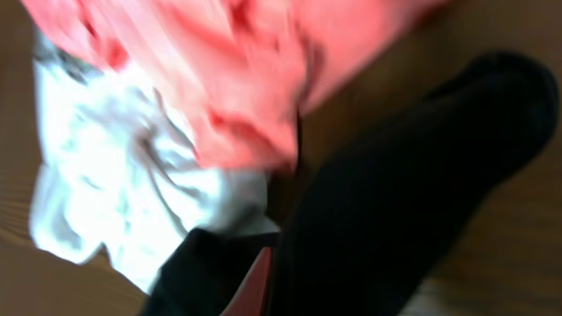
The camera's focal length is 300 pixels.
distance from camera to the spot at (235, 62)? Its depth is about 17.6cm.
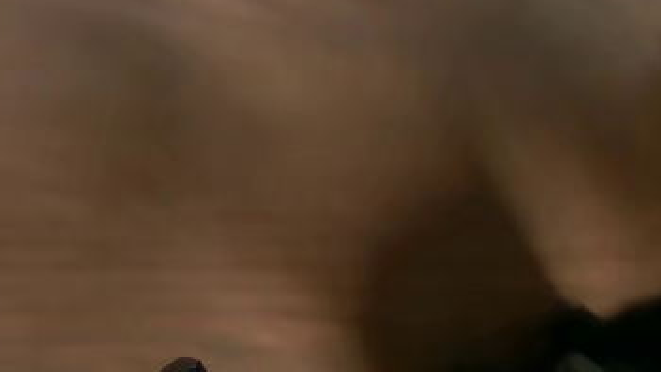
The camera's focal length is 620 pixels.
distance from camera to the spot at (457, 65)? Its depth is about 45.7cm.
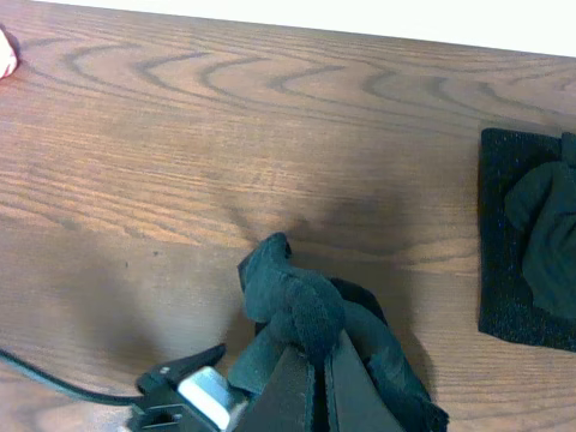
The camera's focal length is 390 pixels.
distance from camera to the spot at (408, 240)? Its depth is about 48.9cm.
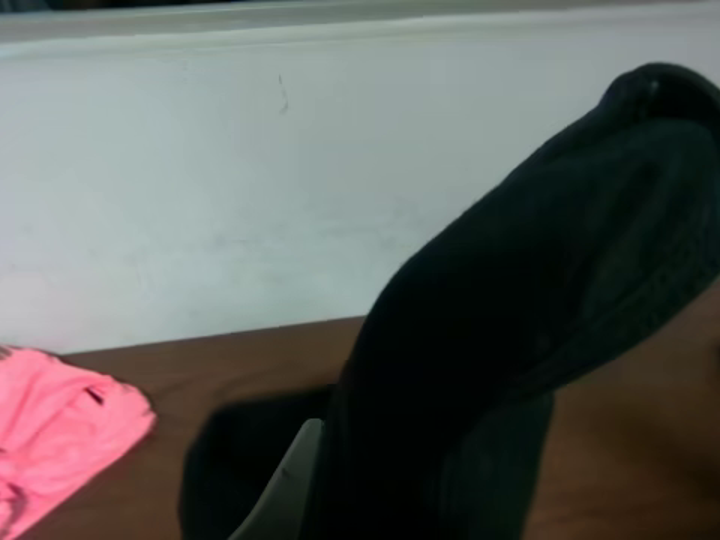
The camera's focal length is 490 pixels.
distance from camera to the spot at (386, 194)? Its depth is about 55.1cm.
